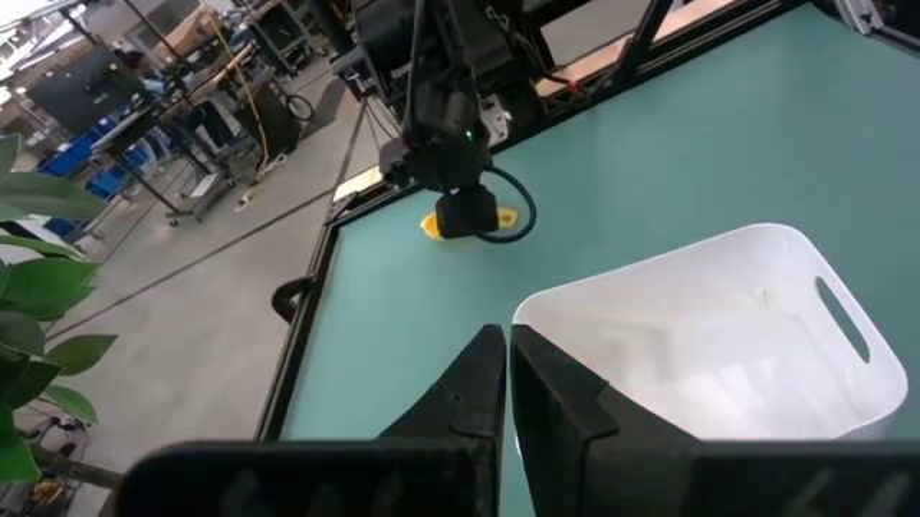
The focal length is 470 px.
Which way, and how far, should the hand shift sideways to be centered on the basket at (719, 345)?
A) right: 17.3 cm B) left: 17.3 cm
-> A)
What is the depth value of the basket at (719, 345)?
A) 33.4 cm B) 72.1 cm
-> A)
